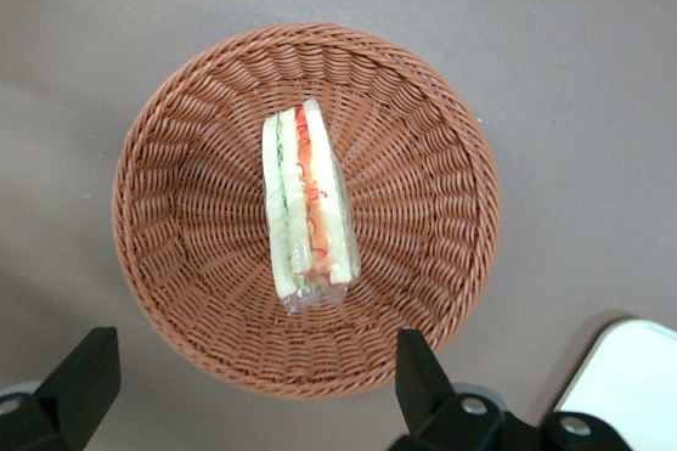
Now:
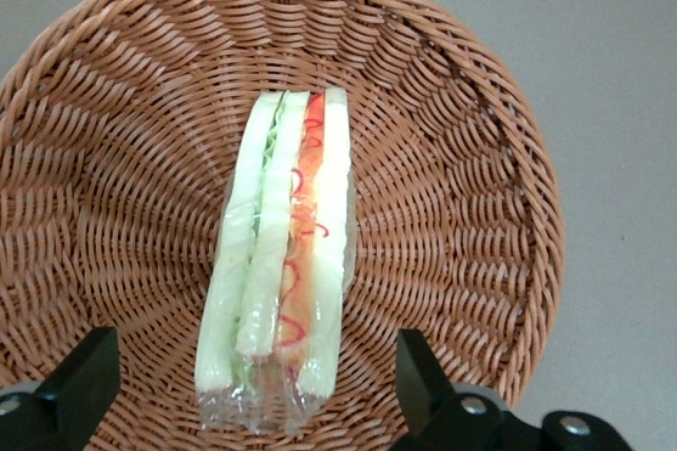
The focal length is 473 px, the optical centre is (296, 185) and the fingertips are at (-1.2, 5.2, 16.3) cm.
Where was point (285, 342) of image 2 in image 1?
[316, 260]
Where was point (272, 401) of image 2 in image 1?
[319, 292]
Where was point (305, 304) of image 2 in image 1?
[322, 237]
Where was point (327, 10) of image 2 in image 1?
[307, 52]
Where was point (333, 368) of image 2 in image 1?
[347, 266]
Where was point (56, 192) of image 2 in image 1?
[167, 199]
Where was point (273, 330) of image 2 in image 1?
[308, 256]
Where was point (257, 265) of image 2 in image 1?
[290, 226]
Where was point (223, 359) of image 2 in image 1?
[288, 278]
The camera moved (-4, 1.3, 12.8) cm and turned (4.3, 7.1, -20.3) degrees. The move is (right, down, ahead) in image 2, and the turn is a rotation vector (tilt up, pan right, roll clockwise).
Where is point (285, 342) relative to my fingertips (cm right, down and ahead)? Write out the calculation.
In image 1: (316, 260)
Lens distortion: small
Without the rotation = (316, 260) rotated by (-4.3, -7.1, 20.3) degrees = (224, 289)
Shift in x = 224 - 285 = -61 px
Pixels from centre = 224 - 296 = -72 px
Depth = (focal length · move right - pixels from centre · move ahead) / shift = (473 · (-4) - (-72) · 12.8) / (-61) = (-1892 - (-921.6)) / (-61) = -970.4 / (-61) = 15.9 cm
Right of the camera = (x - centre x) · depth / focal length = (285 - 296) · 15.9 / 473 = -0.4 cm
Down from the camera = (y - centre y) · depth / focal length = (342 - 185) · 15.9 / 473 = 5.3 cm
Offset = (right, down, depth) - fingertips = (-0.4, 5.3, 15.9) - (-1.2, 5.2, 16.3) = (0.8, 0.1, -0.4) cm
Between the fingers? yes
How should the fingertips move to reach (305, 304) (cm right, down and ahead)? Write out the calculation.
In image 1: (322, 237)
Lens distortion: small
Without the rotation = (322, 237) rotated by (-4.3, -7.1, 20.3) degrees = (238, 268)
Shift in x = 238 - 305 = -67 px
Pixels from centre = 238 - 296 = -58 px
Depth = (focal length · move right - pixels from centre · move ahead) / shift = (473 · (-4) - (-58) · 12.8) / (-67) = (-1892 - (-742.4)) / (-67) = -1149.6 / (-67) = 17.2 cm
Right of the camera = (x - centre x) · depth / focal length = (305 - 296) · 17.2 / 473 = 0.3 cm
Down from the camera = (y - centre y) · depth / focal length = (304 - 185) · 17.2 / 473 = 4.3 cm
Offset = (right, down, depth) - fingertips = (0.3, 4.3, 17.2) - (-1.2, 5.2, 16.3) = (1.5, -0.9, 0.9) cm
Between the fingers? maybe
